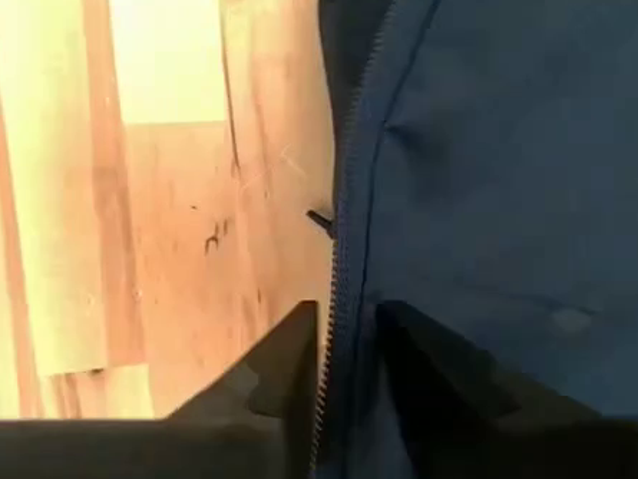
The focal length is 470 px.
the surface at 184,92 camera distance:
19.9 cm.
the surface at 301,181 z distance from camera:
21.4 cm.
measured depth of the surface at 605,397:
21.6 cm.
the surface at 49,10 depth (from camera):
18.4 cm.
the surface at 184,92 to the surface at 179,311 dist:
9.5 cm.
